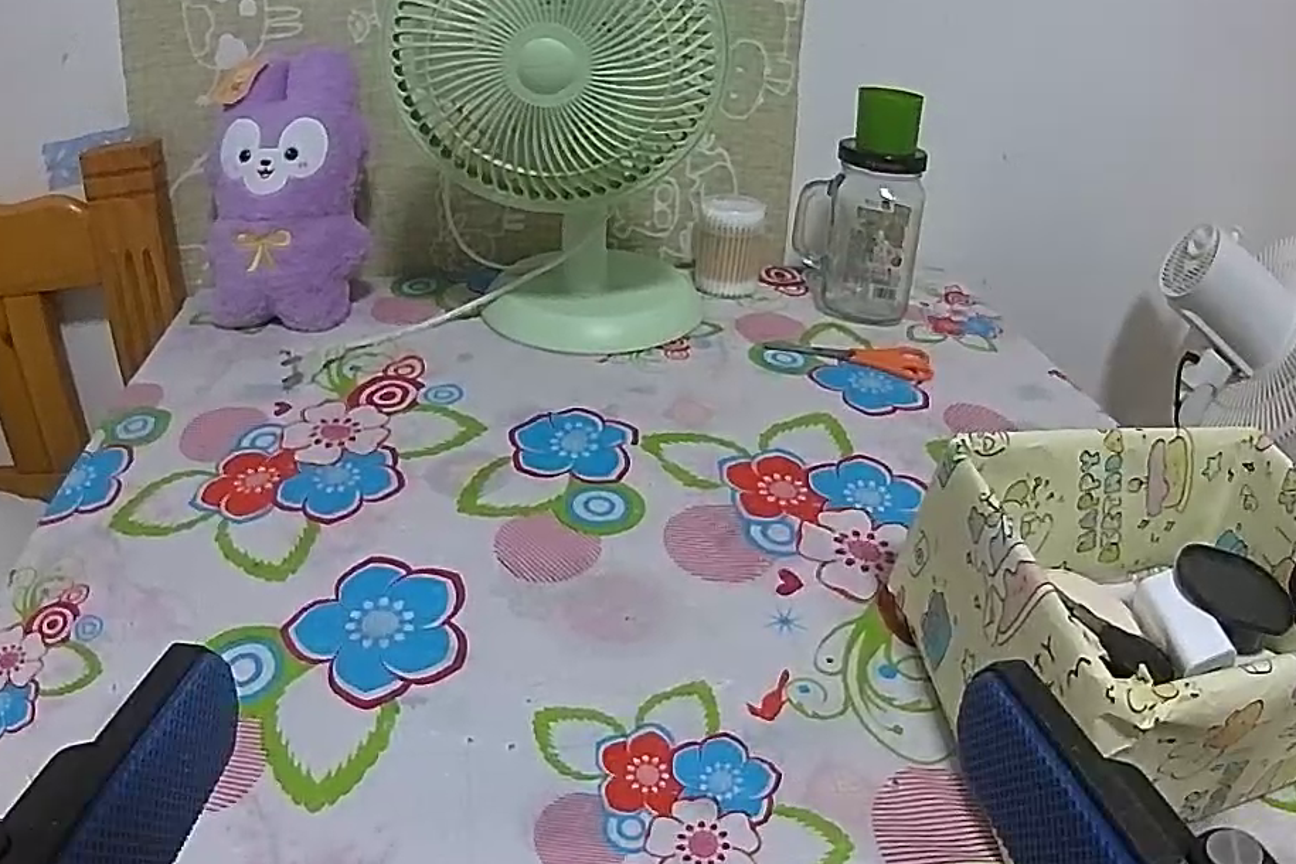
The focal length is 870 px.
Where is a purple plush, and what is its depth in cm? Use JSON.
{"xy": [295, 139], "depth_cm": 62.6}
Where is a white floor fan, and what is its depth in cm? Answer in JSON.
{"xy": [1293, 317], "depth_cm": 68.1}
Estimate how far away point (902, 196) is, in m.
0.641
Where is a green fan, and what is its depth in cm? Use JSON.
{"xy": [554, 30], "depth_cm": 48.0}
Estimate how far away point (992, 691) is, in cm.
10.2
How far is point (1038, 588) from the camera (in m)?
0.260
